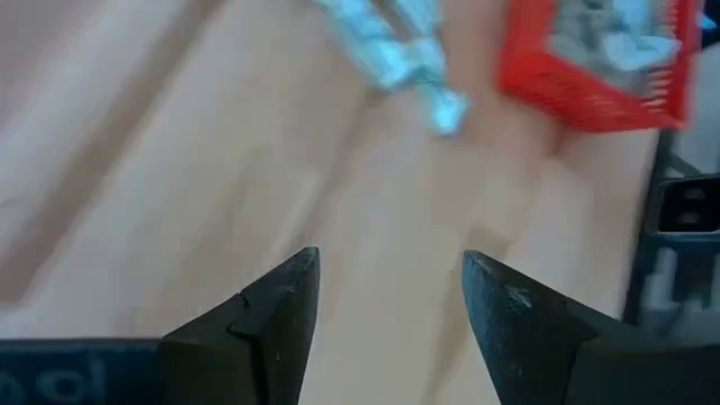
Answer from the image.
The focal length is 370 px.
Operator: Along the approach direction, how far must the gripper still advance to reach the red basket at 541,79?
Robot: Approx. 0.120 metres.
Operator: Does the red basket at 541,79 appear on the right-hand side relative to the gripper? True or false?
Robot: true
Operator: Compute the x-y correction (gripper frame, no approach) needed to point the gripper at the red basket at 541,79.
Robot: Right by 0.091 metres, up by 0.053 metres.
